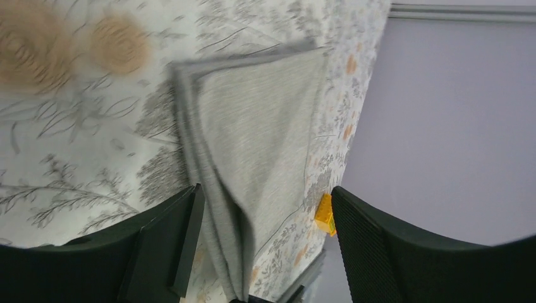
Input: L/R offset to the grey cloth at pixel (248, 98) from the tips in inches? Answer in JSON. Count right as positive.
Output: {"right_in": -0.6}
